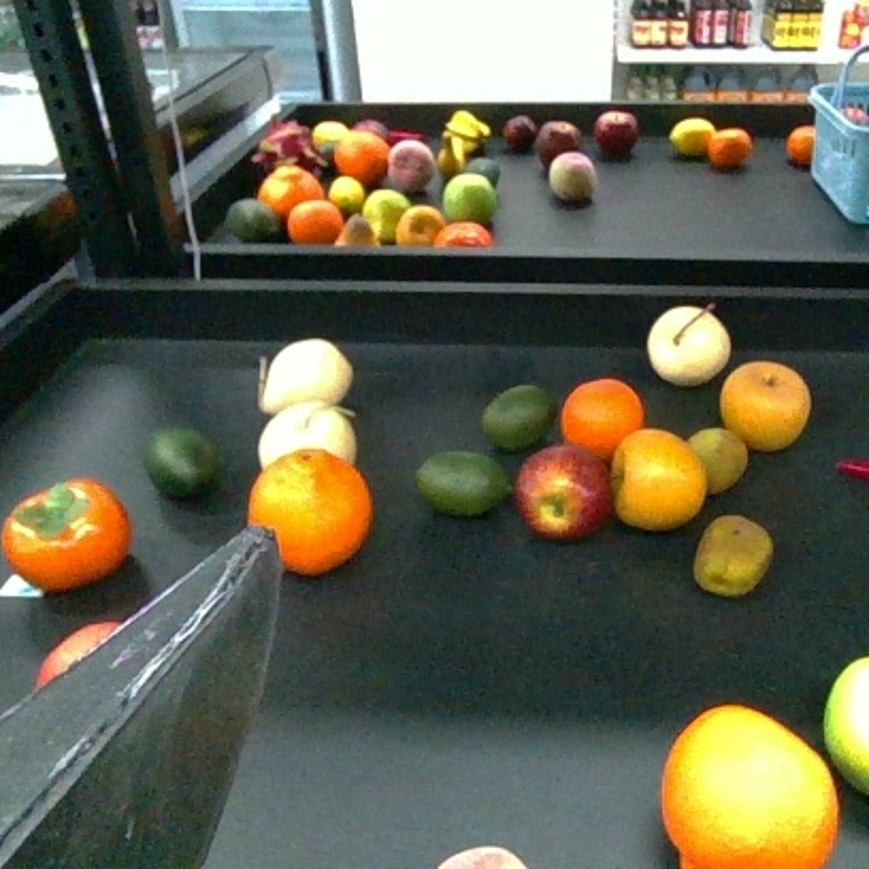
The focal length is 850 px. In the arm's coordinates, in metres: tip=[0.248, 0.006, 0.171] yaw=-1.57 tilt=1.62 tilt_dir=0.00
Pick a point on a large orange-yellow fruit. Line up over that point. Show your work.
Large orange-yellow fruit: pixel (746, 786)
Going straight down, the gripper lands: below the image
Offset right in the image ≈ 0.085 m
Offset up in the image ≈ 0.213 m
Image right, in the arm's axes = (cos(yaw), sin(yaw)) = (cos(-1.57), sin(-1.57)) = (0.001, -1.000)
Image up, in the arm's axes = (-sin(yaw), cos(yaw)) = (1.000, 0.001)
Move = offset right · image right + offset up · image up = 0.085 · (0.001, -1.000) + 0.213 · (1.000, 0.001) = (0.213, -0.085) m
Goal = tip + move = (0.248, 0.006) + (0.213, -0.085) = (0.461, -0.079) m
Distance to move = √(0.213² + (-0.085)²) = 0.229 m
Lined up before moving (within 0.02 m)? 0.229 ≥ 0.02, so no
